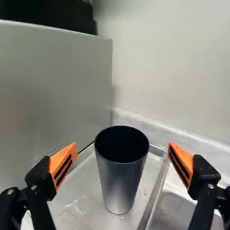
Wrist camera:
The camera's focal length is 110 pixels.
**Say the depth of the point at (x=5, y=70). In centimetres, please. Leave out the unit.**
15.8

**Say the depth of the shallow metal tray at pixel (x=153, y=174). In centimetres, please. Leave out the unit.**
30.4

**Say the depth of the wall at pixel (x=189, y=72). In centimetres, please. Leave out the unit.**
29.7

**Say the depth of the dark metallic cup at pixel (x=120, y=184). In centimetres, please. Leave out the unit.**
17.0

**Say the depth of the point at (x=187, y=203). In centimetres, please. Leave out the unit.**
25.4

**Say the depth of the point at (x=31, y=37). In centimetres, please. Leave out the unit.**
17.3

